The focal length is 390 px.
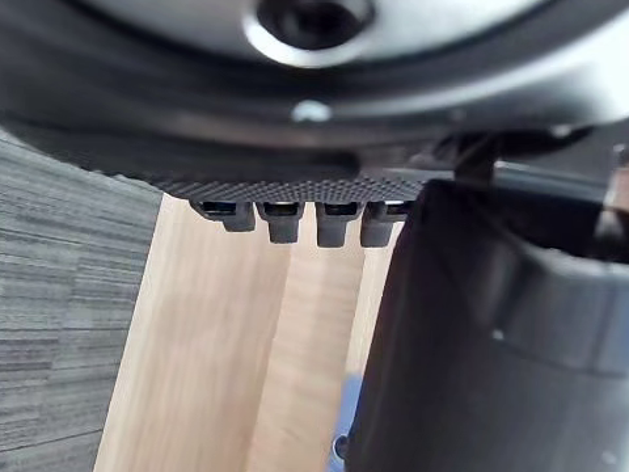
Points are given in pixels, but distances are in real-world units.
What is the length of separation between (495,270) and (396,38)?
30 mm

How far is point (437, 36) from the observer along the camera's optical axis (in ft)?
0.157

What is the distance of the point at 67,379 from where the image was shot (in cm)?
65.3

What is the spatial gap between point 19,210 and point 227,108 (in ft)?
2.195

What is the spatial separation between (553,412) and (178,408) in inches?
33.55

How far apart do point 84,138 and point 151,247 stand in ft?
2.473

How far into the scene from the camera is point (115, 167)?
6.6cm

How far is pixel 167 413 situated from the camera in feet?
2.464

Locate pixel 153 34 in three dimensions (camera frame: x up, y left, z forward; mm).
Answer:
(24, 19, 49)

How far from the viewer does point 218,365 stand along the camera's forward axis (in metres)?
0.845

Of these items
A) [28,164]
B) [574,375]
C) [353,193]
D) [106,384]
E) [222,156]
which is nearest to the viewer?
[574,375]

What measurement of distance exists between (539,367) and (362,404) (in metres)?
0.029

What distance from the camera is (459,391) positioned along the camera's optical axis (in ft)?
0.151

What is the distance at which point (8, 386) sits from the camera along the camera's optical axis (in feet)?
1.912

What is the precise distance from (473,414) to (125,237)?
0.766 metres

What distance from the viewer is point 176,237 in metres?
0.730

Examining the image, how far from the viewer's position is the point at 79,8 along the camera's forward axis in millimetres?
47

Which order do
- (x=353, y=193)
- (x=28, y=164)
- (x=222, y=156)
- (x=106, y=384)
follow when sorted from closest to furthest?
(x=222, y=156)
(x=353, y=193)
(x=28, y=164)
(x=106, y=384)

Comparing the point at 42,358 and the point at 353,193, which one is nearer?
the point at 353,193

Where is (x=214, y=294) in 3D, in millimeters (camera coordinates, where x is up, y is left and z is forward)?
(-125, 211, 816)

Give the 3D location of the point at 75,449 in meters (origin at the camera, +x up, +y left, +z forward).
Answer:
(-0.376, 0.421, 0.675)

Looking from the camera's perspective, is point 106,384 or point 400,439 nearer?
point 400,439

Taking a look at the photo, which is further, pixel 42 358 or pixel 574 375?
pixel 42 358
